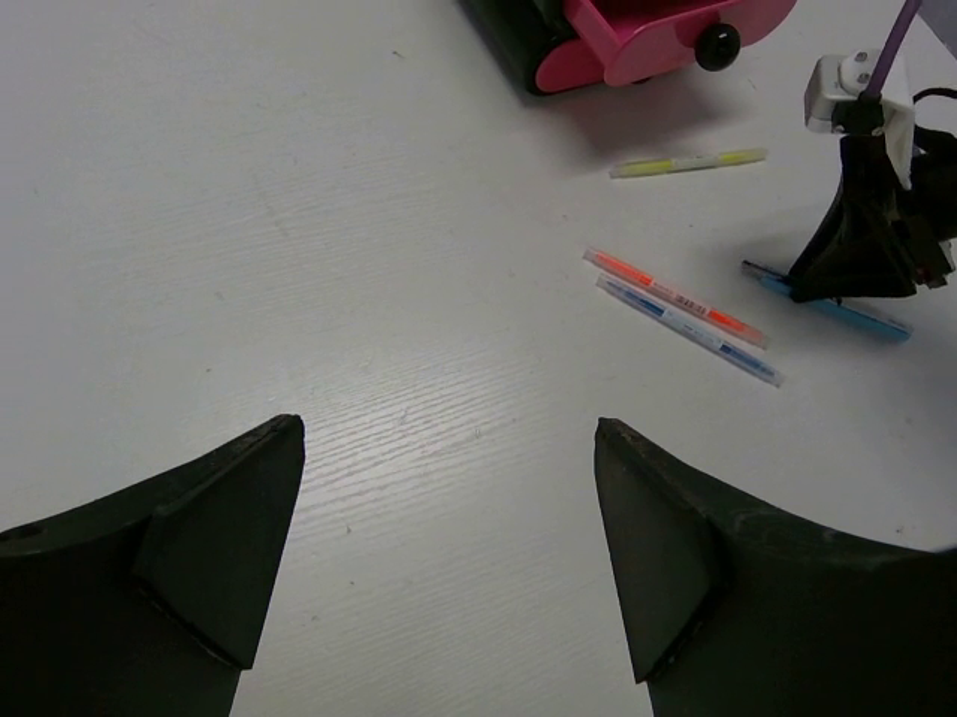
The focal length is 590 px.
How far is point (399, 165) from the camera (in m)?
0.445
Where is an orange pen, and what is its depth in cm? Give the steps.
Pixel: (616, 268)
Edge pixels: (587, 252), (766, 342)
Size in the image = √((766 − 587)² + (342 − 252)²) = 200 px
Physical size ≈ 14.8 cm
Distance = focal length × physical size ÷ size in the image = 590 × 14.8 ÷ 200 = 43.7 cm
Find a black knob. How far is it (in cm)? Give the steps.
Pixel: (719, 44)
Edge pixels: (696, 47), (740, 47)
Size in the image = 740 − 696 = 44 px
Physical size ≈ 3.1 cm
Distance = focal length × physical size ÷ size in the image = 590 × 3.1 ÷ 44 = 41.6 cm
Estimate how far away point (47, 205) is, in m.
0.386
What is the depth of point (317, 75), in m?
0.464
